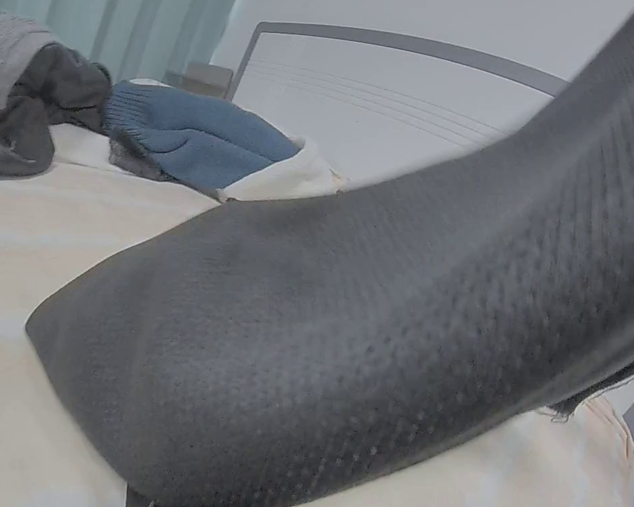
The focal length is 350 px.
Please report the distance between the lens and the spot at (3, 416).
6.4 centimetres.
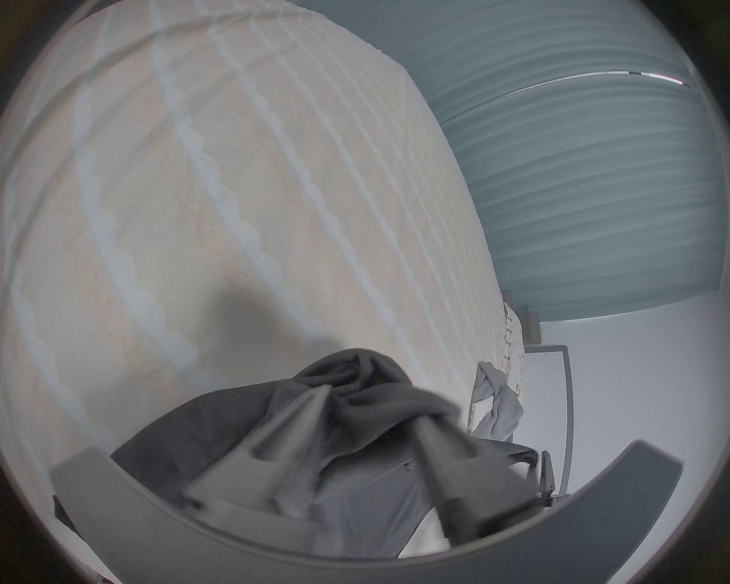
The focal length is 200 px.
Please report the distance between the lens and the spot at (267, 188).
12.9 centimetres.
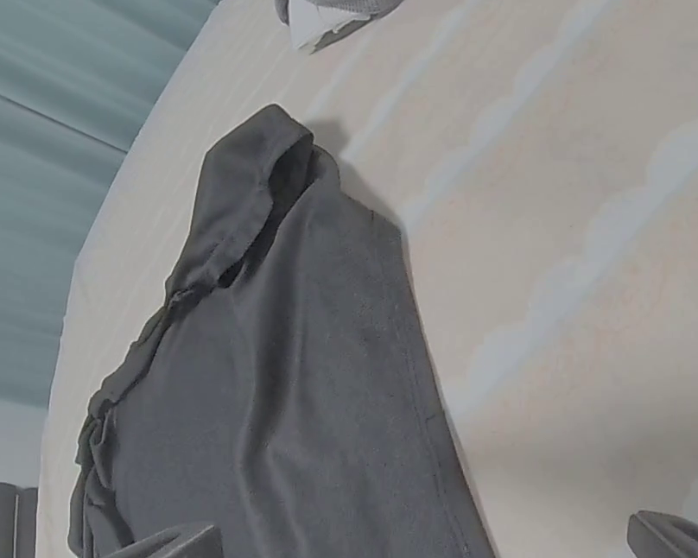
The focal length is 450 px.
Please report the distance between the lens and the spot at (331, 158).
24.5 centimetres.
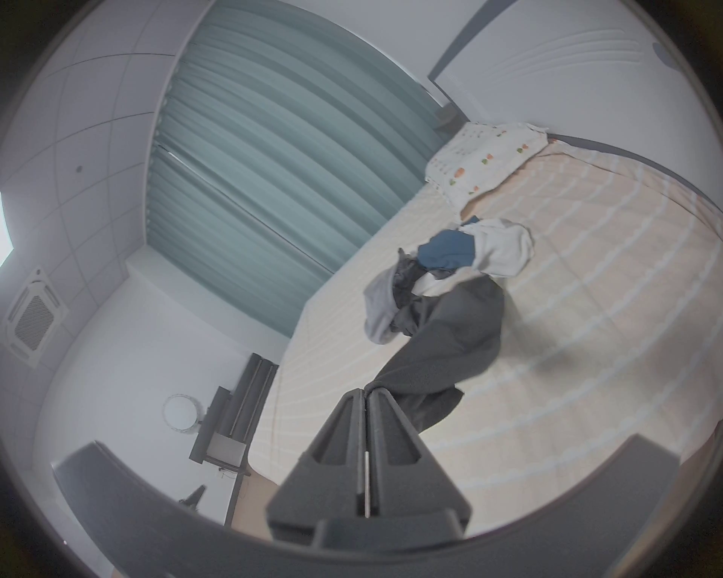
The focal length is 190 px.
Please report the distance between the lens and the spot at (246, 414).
198.6 centimetres.
